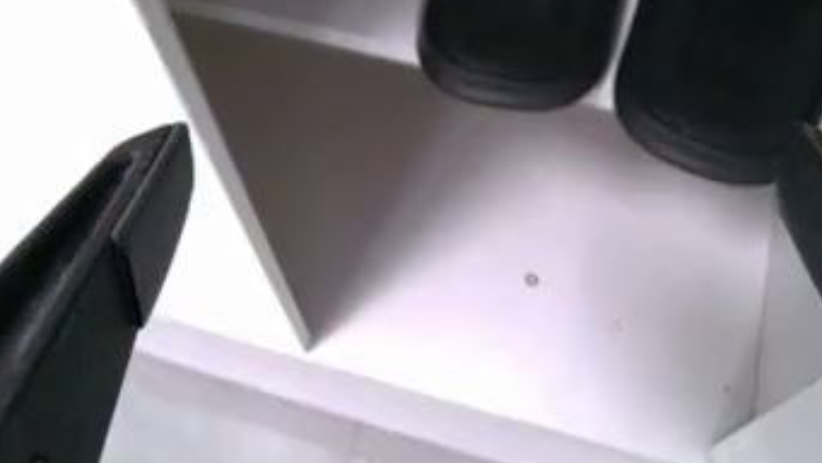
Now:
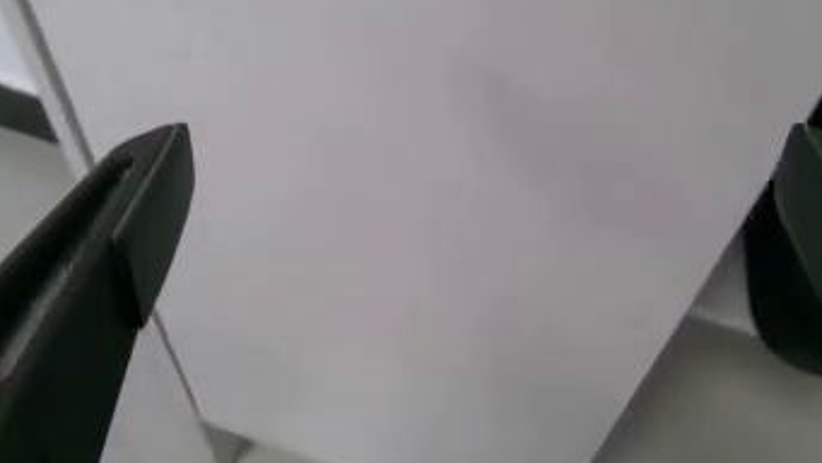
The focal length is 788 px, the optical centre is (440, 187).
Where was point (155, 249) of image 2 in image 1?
on the gripper
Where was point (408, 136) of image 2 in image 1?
out of view
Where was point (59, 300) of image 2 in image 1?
on the gripper
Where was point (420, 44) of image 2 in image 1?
out of view
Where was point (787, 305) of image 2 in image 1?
[461, 18]
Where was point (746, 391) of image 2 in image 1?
[568, 193]
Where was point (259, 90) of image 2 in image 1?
out of view
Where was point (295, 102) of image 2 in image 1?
out of view
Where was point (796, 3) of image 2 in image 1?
out of view
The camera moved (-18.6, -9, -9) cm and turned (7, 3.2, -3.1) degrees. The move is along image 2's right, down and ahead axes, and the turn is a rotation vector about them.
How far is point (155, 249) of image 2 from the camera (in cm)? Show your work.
In image 1: it moves with the camera, so can't triangulate
Depth by eye: about 10.9 cm
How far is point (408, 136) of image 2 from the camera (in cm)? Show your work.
In image 1: out of view, so can't triangulate
Depth by eye: about 28.5 cm
